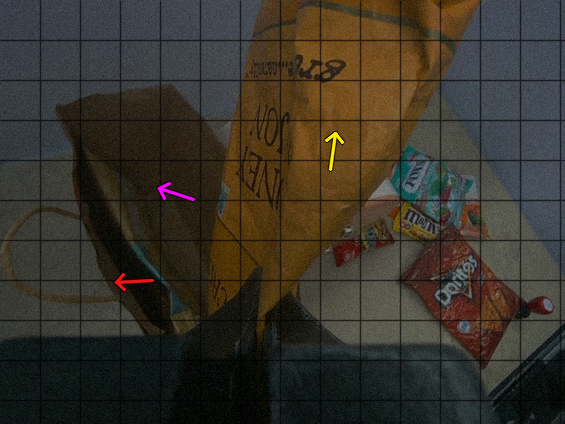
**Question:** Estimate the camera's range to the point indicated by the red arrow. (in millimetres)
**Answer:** Its depth is about 319 mm.

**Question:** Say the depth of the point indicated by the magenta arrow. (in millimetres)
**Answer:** It's 573 mm away.

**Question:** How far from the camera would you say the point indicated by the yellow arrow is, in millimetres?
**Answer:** Depth: 85 mm.

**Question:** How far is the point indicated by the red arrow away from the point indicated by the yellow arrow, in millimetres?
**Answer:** Just about 302 mm.

